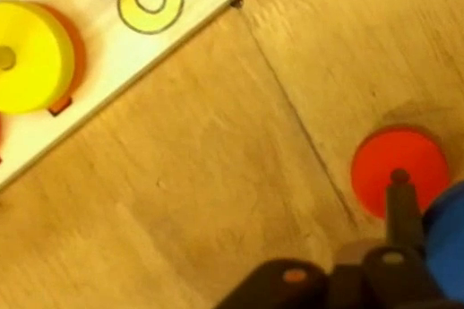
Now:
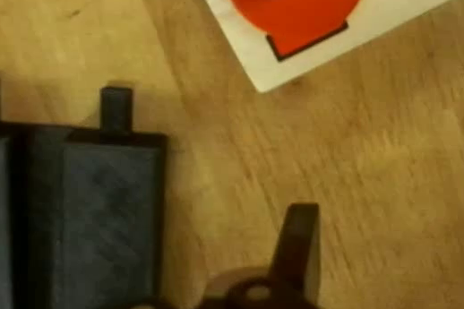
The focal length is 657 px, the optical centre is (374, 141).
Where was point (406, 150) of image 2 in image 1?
[95, 240]
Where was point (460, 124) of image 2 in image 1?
[131, 213]
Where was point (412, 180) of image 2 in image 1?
[106, 262]
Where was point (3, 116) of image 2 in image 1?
out of view
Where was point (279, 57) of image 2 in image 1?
out of view
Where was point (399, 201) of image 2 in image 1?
[101, 280]
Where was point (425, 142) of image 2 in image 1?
[107, 232]
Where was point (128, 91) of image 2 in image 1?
out of view
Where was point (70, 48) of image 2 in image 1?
out of view
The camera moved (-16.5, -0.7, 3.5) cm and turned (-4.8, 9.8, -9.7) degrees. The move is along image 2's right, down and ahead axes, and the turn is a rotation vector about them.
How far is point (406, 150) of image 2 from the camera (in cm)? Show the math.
Match in image 1: (95, 240)
Lens distortion: small
With the camera's turn undone = (95, 240) rotated by (4.8, -9.8, 9.7) degrees = (-56, 129)
Shift in x = -56 − 406 = -462 px
Pixels from centre = -56 − 374 = -430 px
Depth = (focal length × move right − pixels from centre × move ahead) ÷ shift = (657 × (-16.5) − (-430) × 3.5) ÷ (-462) = (-10840.5 − (-1505)) ÷ (-462) = -9335.5 ÷ (-462) = 20.2 cm
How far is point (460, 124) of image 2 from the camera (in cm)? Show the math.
Match in image 1: (131, 213)
Lens distortion: small
With the camera's turn undone = (131, 213) rotated by (4.8, -9.8, 9.7) degrees = (-10, 106)
Shift in x = -10 − 460 = -470 px
Pixels from centre = -10 − 374 = -384 px
Depth = (focal length × move right − pixels from centre × move ahead) ÷ shift = (657 × (-16.5) − (-384) × 3.5) ÷ (-470) = (-10840.5 − (-1344)) ÷ (-470) = -9496.5 ÷ (-470) = 20.2 cm
